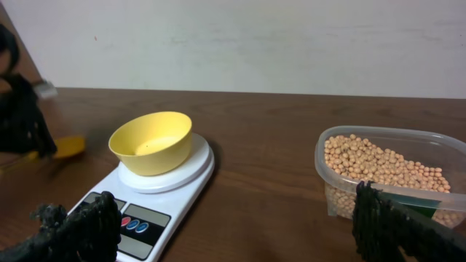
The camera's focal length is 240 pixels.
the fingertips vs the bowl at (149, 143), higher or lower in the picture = lower
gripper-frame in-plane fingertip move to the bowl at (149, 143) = left 13.3 centimetres, then down 10.6 centimetres
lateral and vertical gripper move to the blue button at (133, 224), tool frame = left 11.7 centimetres, then down 14.7 centimetres
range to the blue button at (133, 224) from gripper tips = 23.1 centimetres
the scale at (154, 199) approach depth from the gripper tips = 17.0 centimetres
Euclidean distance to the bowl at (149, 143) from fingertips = 31.4 centimetres
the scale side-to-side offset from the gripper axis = left 10.1 centimetres
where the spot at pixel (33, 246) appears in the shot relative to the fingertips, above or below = below
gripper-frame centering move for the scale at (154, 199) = left 10.1 centimetres, then down 13.9 centimetres
